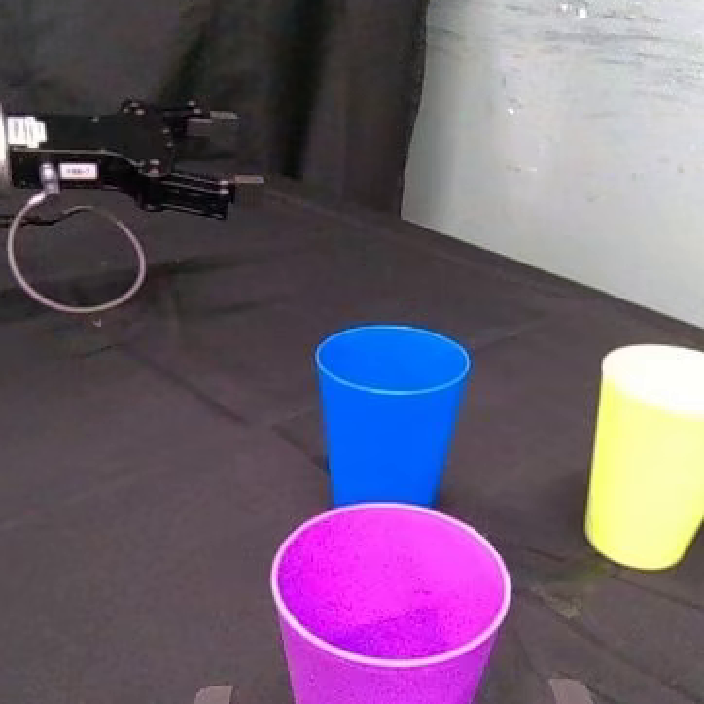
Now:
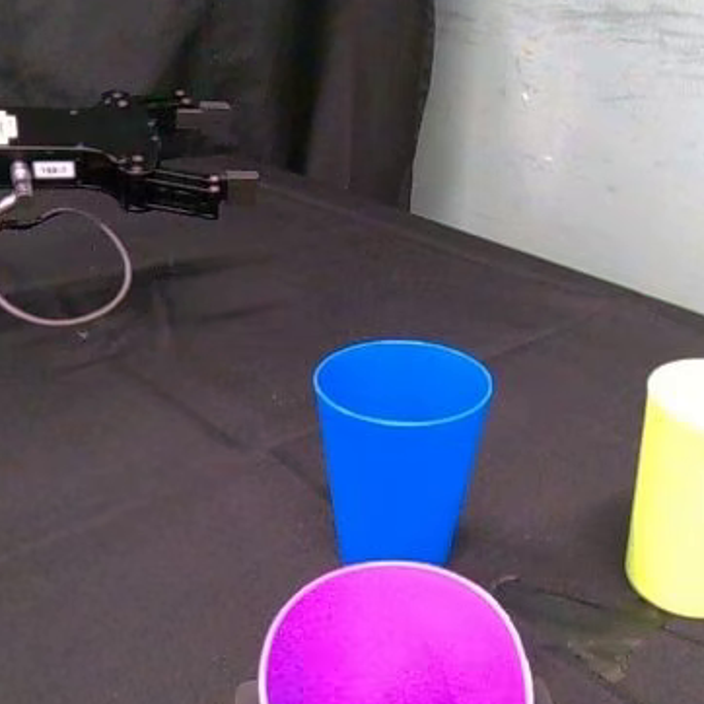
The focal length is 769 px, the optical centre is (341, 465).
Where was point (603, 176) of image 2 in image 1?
[583, 187]
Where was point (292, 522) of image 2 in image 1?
[293, 487]
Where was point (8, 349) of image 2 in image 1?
[29, 335]
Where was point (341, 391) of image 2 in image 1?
[339, 366]
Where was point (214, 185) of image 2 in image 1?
[224, 188]
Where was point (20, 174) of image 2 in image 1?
[48, 174]
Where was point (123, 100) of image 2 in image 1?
[140, 108]
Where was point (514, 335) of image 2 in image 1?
[494, 330]
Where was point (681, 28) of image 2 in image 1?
[656, 51]
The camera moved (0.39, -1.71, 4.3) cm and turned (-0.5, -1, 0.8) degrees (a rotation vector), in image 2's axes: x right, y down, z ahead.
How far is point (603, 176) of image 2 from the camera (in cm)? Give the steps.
Match in image 1: (583, 187)
Lens distortion: small
Without the rotation = (583, 187) rotated by (0.5, 1, -0.8) degrees = (595, 174)
Disparity in x = 595 - 603 = -8 px, too small to triangulate
Depth by eye: about 84.0 cm
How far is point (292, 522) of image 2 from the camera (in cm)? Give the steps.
Match in image 1: (293, 487)
Lens distortion: small
Without the rotation = (293, 487) rotated by (0.5, 1, -0.8) degrees = (307, 481)
Disparity in y = 481 - 522 = -41 px
Pixels from centre = 481 - 465 = 16 px
Depth = (focal length * move down - pixels from centre * move ahead) / disparity = (769 * (-1.71) - 16 * 4.3) / (-41) = (-1314.99 - 68.8) / (-41) = -1383.79 / (-41) = 33.8 cm
